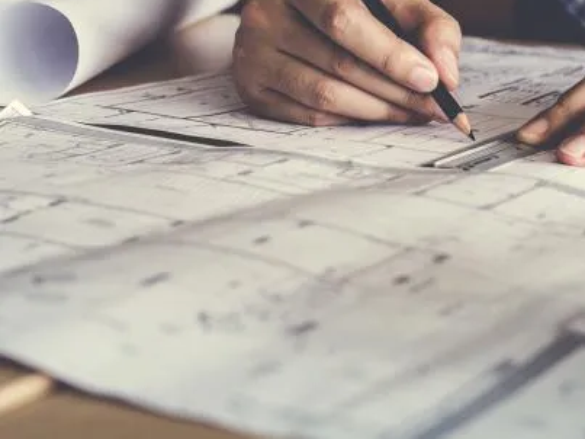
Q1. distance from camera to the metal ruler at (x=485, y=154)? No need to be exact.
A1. It's 77 centimeters away.

